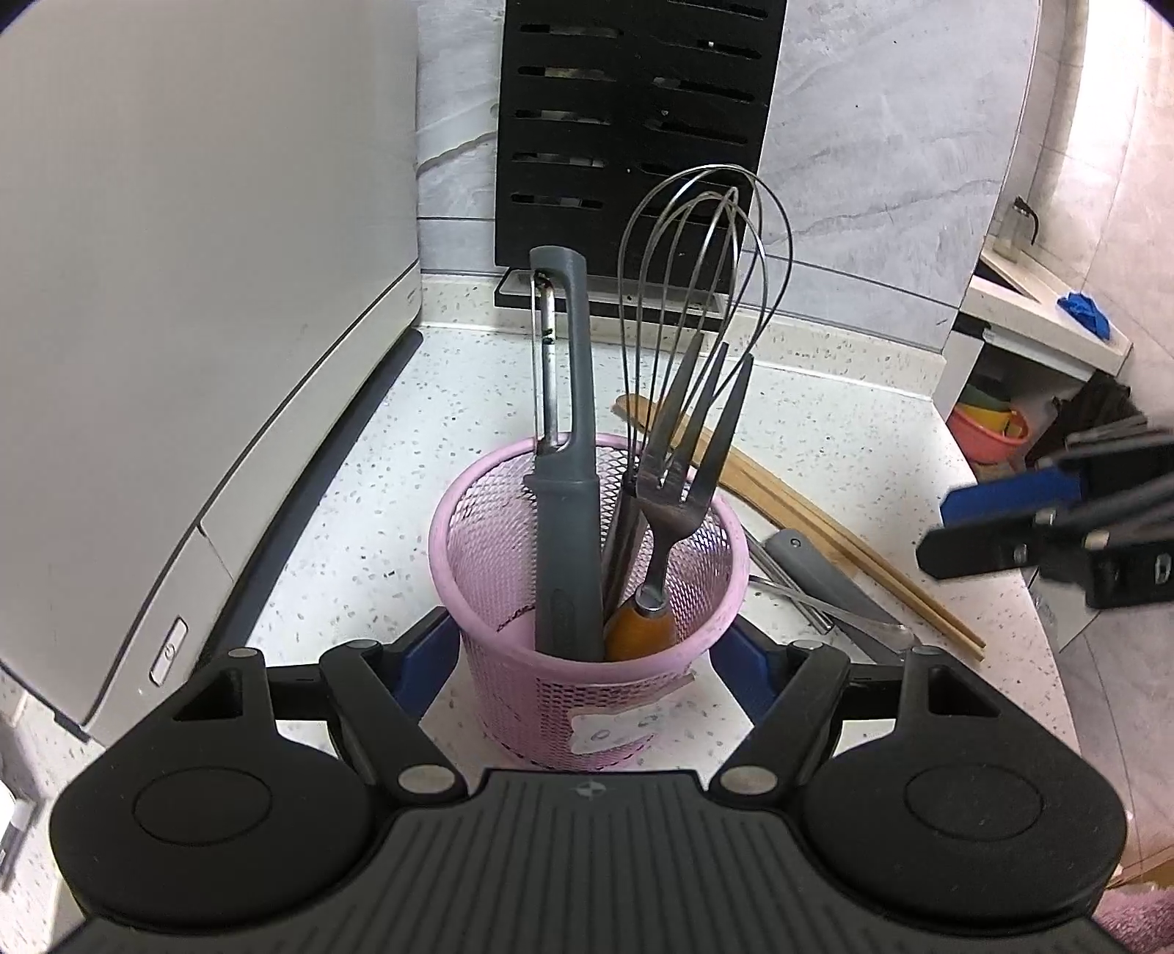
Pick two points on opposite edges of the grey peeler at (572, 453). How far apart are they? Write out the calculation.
Actual size ≈ 1.7 cm
Opposite edges: (535, 456), (596, 452)
Apparent size = √((596 − 535)² + (456 − 452)²) = 61 px
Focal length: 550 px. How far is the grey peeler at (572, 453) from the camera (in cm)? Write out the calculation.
Distance from the camera = focal length × actual size / apparent size = 550 × 1.7 / 61 = 15.3 cm
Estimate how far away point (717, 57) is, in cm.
23.7
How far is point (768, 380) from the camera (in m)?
0.41
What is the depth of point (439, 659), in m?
0.13
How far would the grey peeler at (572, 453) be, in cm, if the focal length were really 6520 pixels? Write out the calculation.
Distance from the camera = focal length × actual size / apparent size = 6520 × 1.7 / 61 = 181.7 cm
